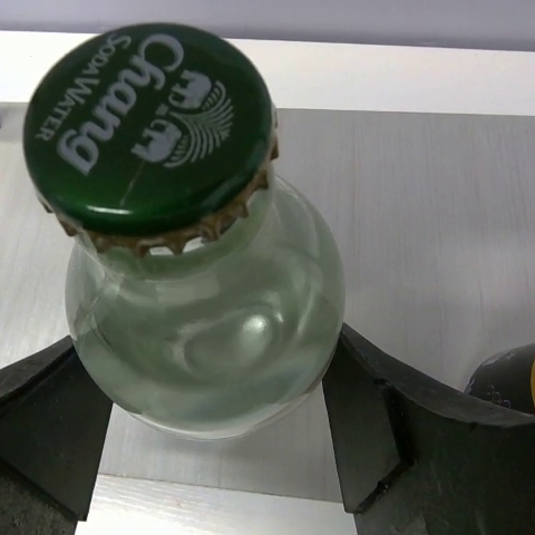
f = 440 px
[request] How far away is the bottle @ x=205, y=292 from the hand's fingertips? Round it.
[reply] around 7 centimetres
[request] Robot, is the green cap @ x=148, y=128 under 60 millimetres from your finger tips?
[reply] no
